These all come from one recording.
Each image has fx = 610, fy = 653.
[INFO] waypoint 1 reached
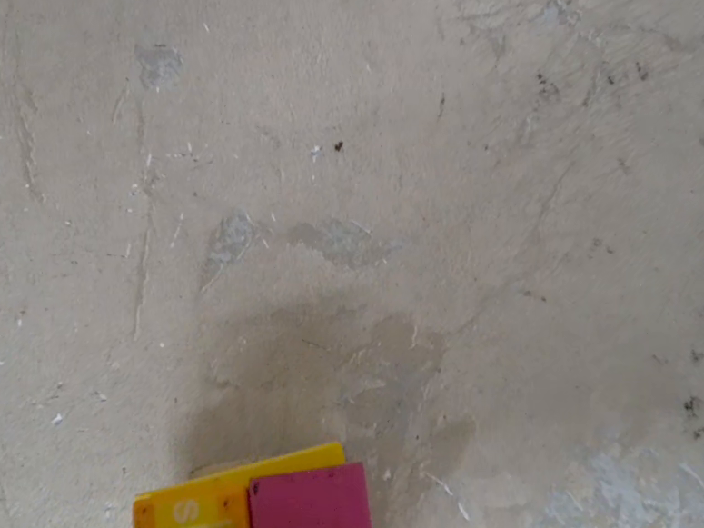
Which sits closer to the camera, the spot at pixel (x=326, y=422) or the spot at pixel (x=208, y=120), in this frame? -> The spot at pixel (x=326, y=422).
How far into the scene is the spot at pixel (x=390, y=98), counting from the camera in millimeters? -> 229 mm.
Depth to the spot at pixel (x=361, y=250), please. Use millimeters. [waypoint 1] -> 211 mm.
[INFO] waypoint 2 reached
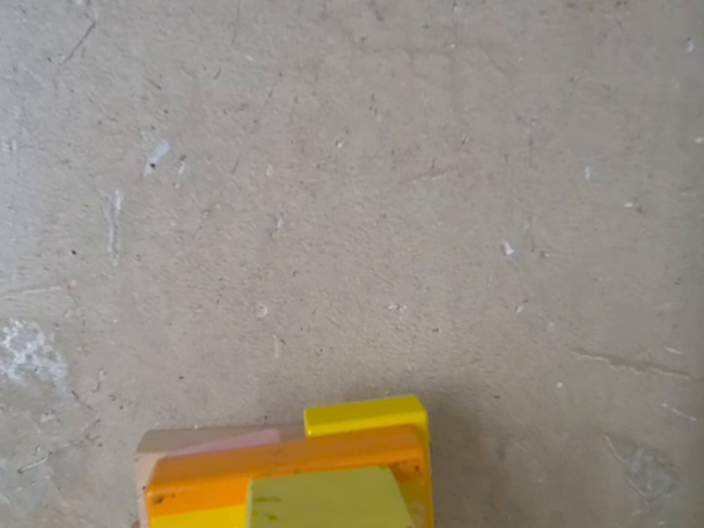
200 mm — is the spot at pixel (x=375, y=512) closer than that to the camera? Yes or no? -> Yes.
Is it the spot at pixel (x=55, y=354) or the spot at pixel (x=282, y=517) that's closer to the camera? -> The spot at pixel (x=282, y=517).
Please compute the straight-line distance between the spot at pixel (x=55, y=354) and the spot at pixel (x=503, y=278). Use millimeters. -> 119 mm.
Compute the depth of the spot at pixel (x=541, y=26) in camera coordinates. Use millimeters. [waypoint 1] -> 239 mm.
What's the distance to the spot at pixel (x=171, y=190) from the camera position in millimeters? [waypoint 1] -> 216 mm.
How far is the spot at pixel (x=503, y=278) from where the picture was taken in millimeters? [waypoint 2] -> 166 mm.
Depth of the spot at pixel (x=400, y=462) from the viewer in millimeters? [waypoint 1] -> 190 mm.
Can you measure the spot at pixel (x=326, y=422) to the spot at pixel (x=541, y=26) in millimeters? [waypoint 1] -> 157 mm.
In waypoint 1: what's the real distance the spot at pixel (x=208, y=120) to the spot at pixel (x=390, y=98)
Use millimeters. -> 66 mm.
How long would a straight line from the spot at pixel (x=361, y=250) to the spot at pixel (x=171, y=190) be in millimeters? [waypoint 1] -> 70 mm.
